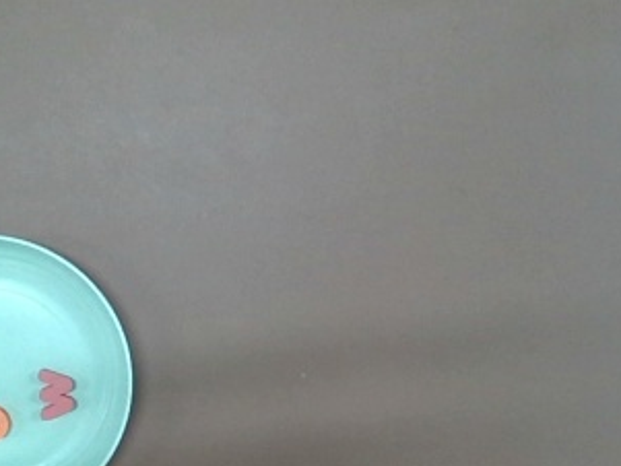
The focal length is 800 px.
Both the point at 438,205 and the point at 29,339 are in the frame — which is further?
the point at 438,205

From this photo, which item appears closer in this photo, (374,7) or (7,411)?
(7,411)

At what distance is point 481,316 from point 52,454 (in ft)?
1.043

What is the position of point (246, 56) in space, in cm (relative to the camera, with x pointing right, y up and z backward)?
(-4.5, 11.9, -55.7)

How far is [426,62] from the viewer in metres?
0.573

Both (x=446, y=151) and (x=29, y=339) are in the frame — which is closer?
(x=29, y=339)

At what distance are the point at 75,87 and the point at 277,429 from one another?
0.277 meters

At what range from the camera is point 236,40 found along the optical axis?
0.557 m

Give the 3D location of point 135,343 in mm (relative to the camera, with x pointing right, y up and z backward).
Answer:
(-123, -77, -547)

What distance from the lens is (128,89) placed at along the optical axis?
21.55 inches

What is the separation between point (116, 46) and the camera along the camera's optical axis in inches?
21.50

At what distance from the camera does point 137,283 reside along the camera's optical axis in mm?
548

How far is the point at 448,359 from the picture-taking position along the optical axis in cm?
57.5

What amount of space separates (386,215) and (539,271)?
0.377 ft

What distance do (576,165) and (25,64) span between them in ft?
1.265

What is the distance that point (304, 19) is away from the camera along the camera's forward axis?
1.845 ft

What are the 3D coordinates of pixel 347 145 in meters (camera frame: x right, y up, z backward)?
(0.024, 0.059, -0.566)

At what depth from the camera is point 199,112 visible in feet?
1.816

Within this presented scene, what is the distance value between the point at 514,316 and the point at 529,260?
4.0 cm

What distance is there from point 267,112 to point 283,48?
4.4 centimetres

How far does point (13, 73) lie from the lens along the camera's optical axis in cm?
53.8
